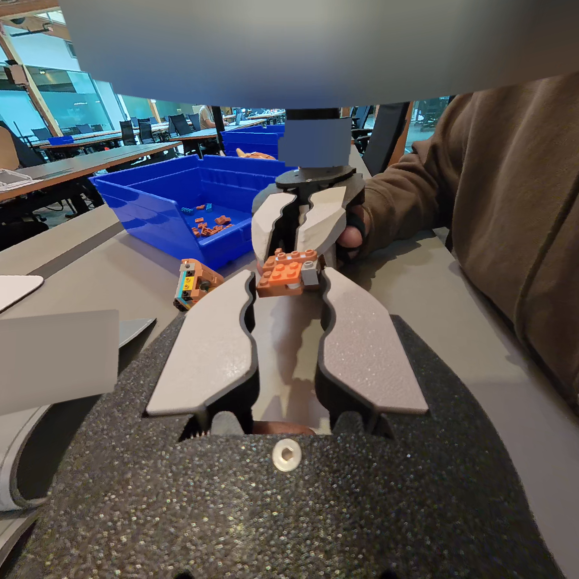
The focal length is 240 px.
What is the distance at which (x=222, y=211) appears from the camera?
1.725ft

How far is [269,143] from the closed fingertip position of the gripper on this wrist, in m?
0.77

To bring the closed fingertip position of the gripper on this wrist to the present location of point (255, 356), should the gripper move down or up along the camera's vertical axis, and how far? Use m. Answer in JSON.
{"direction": "down", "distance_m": 0.031}

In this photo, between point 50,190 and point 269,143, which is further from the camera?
point 50,190

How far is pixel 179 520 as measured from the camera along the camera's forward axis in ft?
0.14

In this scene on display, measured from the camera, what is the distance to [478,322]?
230mm

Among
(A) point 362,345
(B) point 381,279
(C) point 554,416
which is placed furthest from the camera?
(B) point 381,279

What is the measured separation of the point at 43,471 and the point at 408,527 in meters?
0.23

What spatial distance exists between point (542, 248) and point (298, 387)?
0.19m

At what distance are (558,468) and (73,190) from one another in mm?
2406

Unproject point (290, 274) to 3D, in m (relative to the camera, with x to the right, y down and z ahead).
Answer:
(0.001, -0.007, 0.120)

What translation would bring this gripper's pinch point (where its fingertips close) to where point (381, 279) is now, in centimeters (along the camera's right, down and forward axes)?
(11.3, -0.3, 15.2)

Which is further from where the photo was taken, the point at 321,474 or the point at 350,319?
the point at 350,319

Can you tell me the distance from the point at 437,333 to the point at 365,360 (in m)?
0.19

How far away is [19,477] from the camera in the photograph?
15.6 centimetres

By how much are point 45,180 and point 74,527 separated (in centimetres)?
212.3

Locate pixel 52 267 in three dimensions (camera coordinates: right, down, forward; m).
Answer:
(-0.375, -0.035, 0.385)

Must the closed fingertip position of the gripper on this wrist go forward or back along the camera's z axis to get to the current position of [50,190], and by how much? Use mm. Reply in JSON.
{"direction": "forward", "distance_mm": 1456}

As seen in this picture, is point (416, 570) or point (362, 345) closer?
point (416, 570)

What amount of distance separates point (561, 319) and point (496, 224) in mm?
93

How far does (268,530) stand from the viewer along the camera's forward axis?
40 millimetres

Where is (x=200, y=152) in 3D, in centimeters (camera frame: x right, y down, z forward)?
(-141.2, -215.9, 383.5)

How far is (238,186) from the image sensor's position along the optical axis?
1.587ft

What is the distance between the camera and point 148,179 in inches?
18.66

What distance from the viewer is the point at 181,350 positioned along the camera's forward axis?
79 mm

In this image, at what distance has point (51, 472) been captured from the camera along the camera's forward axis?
15.7cm

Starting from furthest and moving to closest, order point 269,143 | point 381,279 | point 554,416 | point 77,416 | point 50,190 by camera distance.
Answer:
1. point 50,190
2. point 269,143
3. point 381,279
4. point 77,416
5. point 554,416
